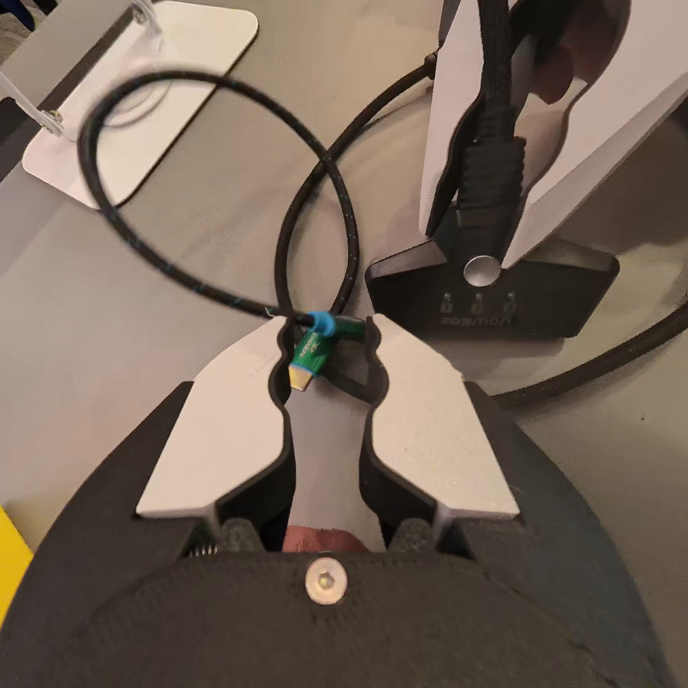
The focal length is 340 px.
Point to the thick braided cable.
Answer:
(621,359)

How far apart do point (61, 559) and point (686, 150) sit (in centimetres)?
29.0

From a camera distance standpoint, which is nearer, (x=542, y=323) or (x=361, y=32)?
(x=542, y=323)

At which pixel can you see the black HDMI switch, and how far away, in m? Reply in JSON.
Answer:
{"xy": [491, 307], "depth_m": 0.152}

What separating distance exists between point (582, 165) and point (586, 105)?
1.6 cm

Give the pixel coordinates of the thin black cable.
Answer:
[186, 77]

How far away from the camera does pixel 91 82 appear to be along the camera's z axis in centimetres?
32.7

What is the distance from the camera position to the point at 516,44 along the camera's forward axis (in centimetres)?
12.3

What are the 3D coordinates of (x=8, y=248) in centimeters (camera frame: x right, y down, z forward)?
(-29.6, -8.3, 28.3)

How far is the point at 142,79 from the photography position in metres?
0.239

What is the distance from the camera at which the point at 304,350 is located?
0.536 ft

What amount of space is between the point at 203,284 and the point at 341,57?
23.4cm

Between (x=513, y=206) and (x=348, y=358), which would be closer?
(x=513, y=206)

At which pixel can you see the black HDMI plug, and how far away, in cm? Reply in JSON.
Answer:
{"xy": [487, 190], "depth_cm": 12.8}

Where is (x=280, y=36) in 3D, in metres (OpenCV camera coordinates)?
(-0.055, -0.263, 0.290)

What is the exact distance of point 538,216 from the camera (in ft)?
0.389

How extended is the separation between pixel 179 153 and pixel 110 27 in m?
0.245

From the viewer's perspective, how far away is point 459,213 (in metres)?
0.134

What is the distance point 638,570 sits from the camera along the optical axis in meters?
0.134

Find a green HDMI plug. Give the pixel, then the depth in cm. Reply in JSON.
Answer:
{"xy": [309, 355], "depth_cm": 16.3}

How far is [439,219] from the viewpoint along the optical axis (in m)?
0.146
